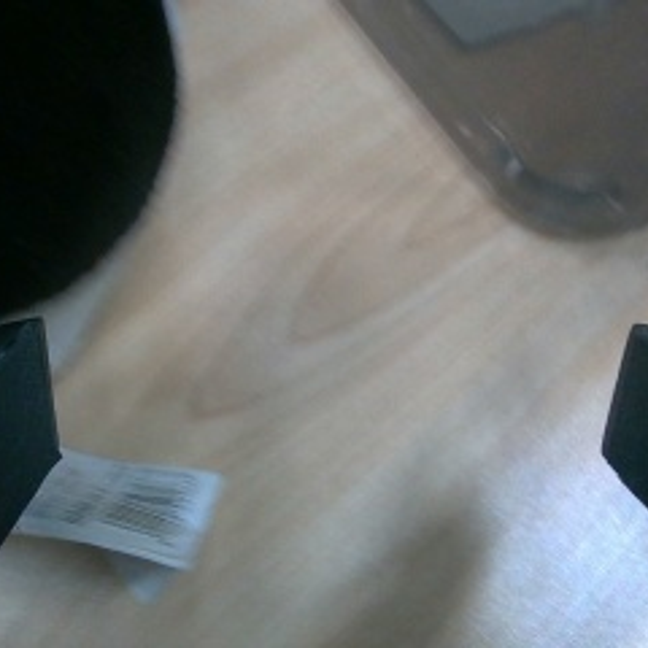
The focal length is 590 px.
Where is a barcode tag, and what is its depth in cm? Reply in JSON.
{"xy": [122, 506], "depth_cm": 11.9}
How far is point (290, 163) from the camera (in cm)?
16.1
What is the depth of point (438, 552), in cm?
11.6
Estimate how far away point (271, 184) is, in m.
0.16
